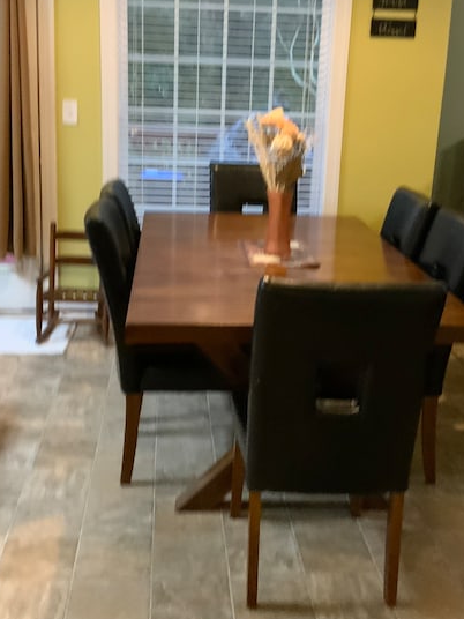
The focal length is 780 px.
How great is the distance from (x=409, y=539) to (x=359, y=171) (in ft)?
7.93

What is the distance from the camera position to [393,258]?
282 cm

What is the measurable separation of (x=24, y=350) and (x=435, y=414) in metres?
2.07

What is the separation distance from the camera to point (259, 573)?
7.42ft

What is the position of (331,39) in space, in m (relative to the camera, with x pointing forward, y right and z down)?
(4.13, 0.54, -1.45)

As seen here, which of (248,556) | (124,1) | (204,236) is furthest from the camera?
(124,1)

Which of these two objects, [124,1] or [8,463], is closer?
[8,463]

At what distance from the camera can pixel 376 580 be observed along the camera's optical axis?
2.26 m

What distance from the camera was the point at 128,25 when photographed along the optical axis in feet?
13.4

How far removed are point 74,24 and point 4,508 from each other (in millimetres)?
2565

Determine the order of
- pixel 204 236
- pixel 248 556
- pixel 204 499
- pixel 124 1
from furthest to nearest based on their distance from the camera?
pixel 124 1, pixel 204 236, pixel 204 499, pixel 248 556

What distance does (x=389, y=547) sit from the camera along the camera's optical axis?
6.98ft

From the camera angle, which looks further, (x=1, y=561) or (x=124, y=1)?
(x=124, y=1)

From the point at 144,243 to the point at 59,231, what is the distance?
147 cm

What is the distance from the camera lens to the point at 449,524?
99.7 inches

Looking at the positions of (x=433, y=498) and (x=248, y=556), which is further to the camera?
(x=433, y=498)

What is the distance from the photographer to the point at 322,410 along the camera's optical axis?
6.51 feet

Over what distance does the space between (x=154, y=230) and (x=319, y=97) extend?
1632 mm

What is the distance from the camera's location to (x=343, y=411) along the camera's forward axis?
1990mm

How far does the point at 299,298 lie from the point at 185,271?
0.77 m

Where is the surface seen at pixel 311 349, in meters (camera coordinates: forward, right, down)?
(1.87, 0.19, 0.09)

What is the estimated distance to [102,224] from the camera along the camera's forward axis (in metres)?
2.36

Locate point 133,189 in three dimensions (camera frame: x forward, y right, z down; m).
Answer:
(4.39, -0.56, -0.67)
